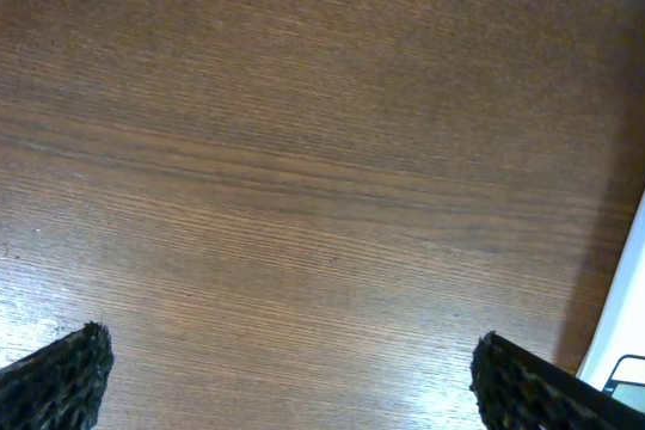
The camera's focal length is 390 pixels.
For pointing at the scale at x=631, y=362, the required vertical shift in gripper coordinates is down.
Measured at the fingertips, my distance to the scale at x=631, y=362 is 223 millimeters.
